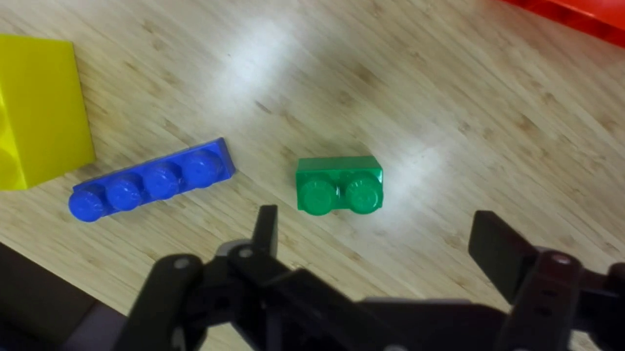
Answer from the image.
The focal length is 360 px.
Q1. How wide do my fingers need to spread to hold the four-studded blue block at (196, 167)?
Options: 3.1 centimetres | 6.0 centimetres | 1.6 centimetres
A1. 3.1 centimetres

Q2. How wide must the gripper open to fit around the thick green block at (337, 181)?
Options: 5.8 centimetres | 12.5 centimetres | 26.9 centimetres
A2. 5.8 centimetres

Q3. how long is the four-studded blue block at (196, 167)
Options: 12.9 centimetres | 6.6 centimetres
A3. 12.9 centimetres

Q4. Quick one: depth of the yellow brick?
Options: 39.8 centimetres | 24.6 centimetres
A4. 24.6 centimetres

